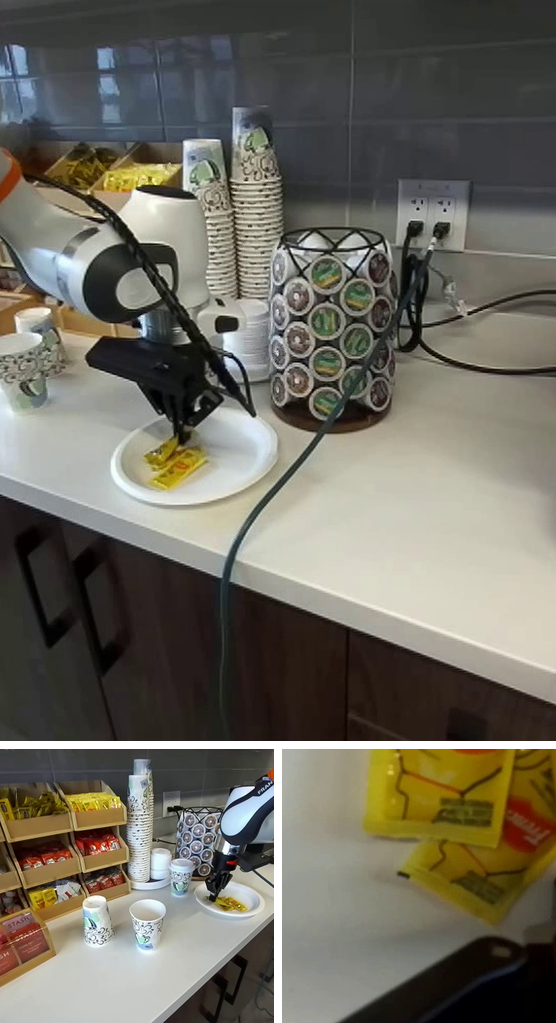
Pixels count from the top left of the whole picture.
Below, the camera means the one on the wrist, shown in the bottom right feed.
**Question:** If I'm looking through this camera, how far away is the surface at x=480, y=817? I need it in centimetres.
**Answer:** 15.5 centimetres

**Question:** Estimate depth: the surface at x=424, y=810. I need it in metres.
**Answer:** 0.155 metres

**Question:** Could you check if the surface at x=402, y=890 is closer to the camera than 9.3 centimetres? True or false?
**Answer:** False

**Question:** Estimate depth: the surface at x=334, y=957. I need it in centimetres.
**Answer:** 18.2 centimetres

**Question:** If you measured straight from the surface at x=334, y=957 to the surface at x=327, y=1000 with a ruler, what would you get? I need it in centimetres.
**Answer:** 1.7 centimetres

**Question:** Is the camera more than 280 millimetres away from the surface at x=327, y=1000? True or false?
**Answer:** False

